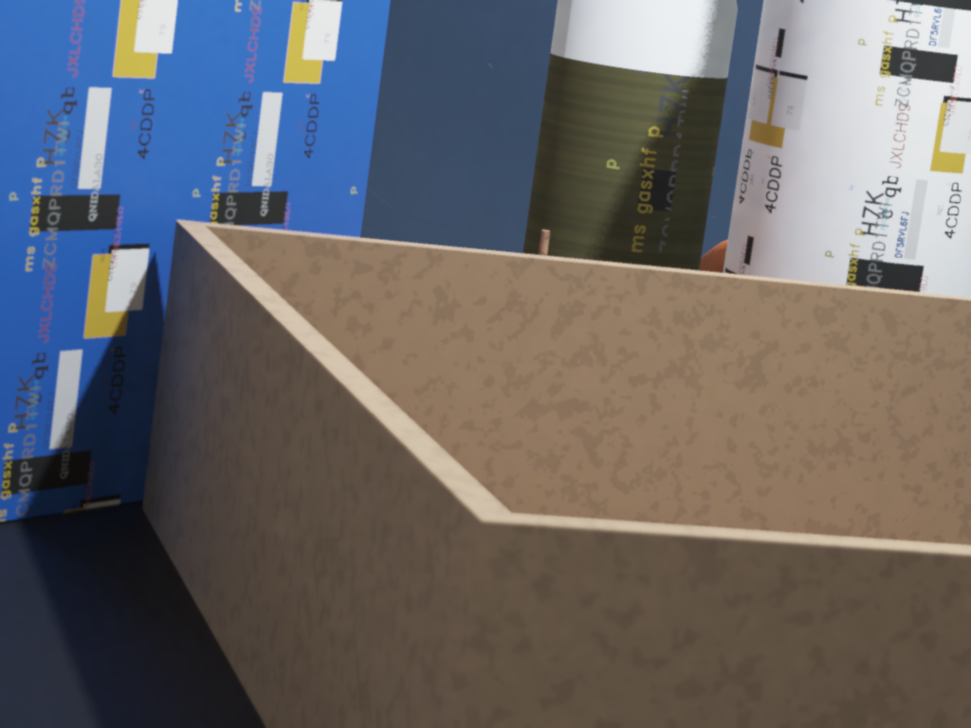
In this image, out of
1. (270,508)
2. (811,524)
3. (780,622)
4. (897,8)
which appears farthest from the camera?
(897,8)

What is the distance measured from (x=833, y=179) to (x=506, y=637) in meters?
0.421

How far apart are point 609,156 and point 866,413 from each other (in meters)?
0.189

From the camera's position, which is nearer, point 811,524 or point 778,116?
point 811,524

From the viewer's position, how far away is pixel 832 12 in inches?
31.99

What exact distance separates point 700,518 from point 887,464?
55 millimetres

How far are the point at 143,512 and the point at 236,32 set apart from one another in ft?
0.408

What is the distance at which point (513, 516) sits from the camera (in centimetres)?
42.0

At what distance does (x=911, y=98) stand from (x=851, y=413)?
4.43 inches

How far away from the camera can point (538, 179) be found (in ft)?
3.055

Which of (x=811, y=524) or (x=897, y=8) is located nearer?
(x=811, y=524)

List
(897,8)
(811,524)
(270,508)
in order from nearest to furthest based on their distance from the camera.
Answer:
(270,508) < (811,524) < (897,8)

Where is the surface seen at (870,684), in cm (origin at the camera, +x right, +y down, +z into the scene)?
(6.0, 5.0, 43.6)

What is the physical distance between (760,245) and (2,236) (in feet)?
0.869

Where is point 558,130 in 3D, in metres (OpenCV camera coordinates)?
(0.024, -0.077, 0.920)

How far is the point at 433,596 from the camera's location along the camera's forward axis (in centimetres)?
43.6

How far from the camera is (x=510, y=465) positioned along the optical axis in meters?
0.727

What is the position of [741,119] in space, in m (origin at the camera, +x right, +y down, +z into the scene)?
(0.119, -0.114, 1.300)

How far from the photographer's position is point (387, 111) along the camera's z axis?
1.375 m

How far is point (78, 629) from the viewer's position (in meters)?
0.596

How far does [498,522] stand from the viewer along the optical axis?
41.5cm

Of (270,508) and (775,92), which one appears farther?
(775,92)

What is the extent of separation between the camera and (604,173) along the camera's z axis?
35.86 inches
